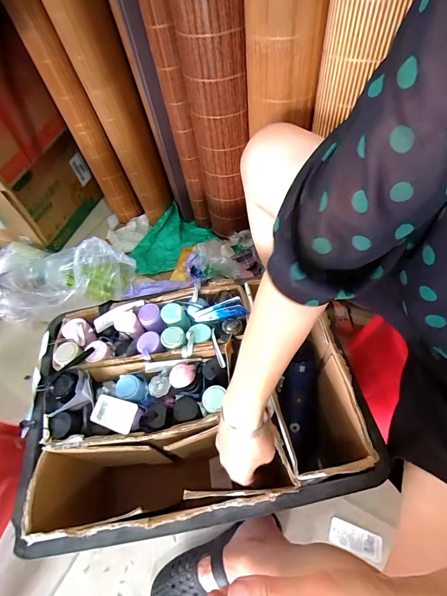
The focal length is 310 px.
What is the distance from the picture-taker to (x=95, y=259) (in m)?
0.782

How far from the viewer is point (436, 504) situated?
28.8 centimetres

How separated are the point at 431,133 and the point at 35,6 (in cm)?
79.9

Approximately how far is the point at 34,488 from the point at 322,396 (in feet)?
1.458

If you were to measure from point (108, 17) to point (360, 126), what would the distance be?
0.752 metres

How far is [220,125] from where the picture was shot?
665 millimetres

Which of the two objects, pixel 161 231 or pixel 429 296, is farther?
pixel 161 231

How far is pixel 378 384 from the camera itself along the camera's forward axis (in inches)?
23.07

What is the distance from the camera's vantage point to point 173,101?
715 mm

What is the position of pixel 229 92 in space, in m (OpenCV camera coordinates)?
(0.013, -0.424, 0.630)

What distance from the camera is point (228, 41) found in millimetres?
558

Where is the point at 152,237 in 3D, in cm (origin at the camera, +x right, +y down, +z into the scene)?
(-23.0, -19.6, 98.2)

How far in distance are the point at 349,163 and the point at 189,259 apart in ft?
2.110

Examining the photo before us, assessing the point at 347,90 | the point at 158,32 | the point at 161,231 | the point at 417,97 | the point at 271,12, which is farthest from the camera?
the point at 161,231

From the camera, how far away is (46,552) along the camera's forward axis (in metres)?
0.359

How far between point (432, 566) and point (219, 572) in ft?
1.221

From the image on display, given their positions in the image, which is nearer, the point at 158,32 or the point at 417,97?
the point at 417,97

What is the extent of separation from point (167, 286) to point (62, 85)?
52.6 cm

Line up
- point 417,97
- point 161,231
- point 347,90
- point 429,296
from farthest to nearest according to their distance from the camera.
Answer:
point 161,231
point 347,90
point 429,296
point 417,97

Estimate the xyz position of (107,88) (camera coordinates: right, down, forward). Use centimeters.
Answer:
(-26.0, -46.8, 68.4)

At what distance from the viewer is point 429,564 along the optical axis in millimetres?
263

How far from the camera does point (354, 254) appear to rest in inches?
10.73

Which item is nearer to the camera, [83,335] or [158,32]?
[83,335]
